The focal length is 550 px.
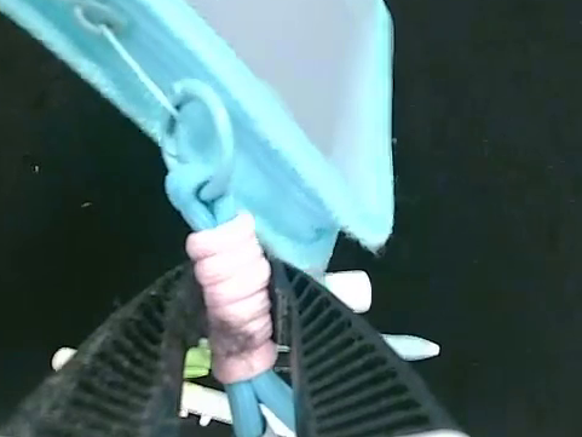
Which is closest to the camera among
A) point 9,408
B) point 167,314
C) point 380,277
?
point 167,314

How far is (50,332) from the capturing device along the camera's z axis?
0.835ft

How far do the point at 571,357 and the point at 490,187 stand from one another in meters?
0.116

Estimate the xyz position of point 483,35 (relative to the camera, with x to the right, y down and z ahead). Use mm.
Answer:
(114, -109, 332)

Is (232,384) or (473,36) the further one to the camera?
(473,36)

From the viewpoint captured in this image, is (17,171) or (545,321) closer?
(17,171)

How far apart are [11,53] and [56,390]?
220 millimetres

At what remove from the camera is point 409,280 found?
314mm

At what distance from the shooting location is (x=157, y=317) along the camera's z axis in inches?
4.17

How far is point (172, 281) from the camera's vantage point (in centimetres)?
11.6

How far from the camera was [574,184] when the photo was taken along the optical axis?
0.348 meters

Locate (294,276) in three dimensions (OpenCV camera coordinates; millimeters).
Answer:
(1, 13, 121)

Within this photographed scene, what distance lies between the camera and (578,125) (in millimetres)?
350

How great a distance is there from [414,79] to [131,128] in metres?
0.162

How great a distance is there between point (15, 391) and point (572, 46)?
370 millimetres

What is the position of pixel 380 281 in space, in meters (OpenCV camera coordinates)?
(0.050, 0.035, 0.308)

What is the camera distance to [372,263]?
0.307m

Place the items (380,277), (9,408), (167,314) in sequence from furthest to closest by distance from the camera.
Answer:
1. (380,277)
2. (9,408)
3. (167,314)

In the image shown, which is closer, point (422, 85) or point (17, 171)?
point (17, 171)

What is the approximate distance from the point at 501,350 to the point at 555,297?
0.049 m

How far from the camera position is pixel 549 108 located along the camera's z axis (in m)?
0.344

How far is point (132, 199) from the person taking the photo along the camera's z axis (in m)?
0.268

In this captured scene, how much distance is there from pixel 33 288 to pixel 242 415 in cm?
17.0
